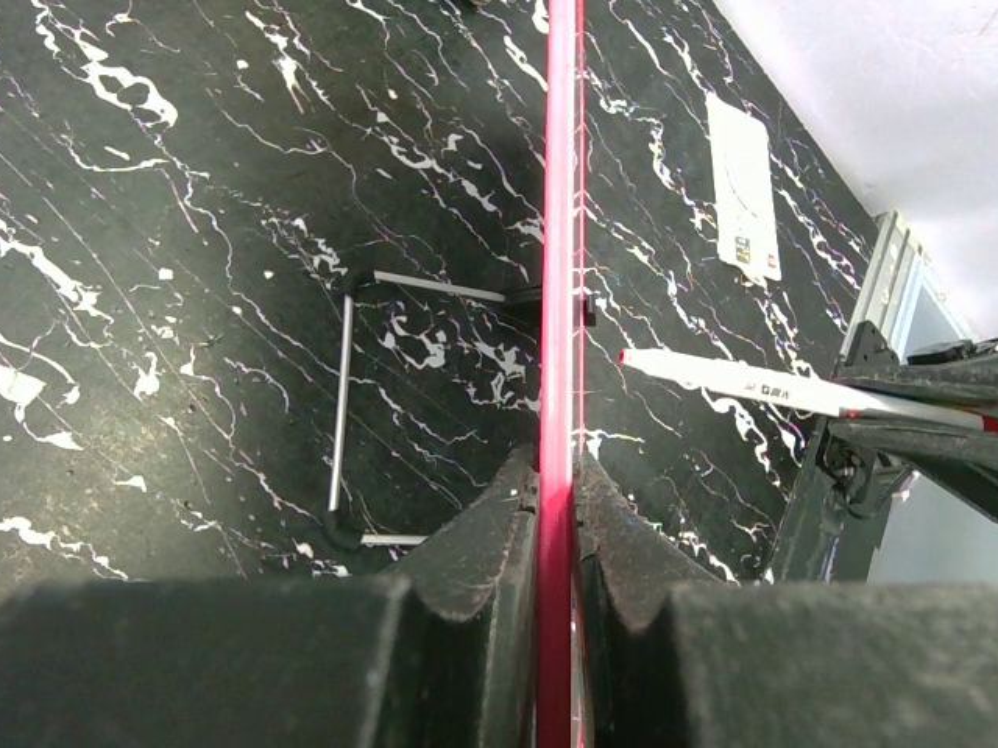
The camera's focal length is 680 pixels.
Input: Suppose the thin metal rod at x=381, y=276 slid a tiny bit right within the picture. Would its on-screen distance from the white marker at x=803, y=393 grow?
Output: no
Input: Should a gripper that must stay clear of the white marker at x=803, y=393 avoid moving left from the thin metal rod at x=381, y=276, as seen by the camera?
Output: no
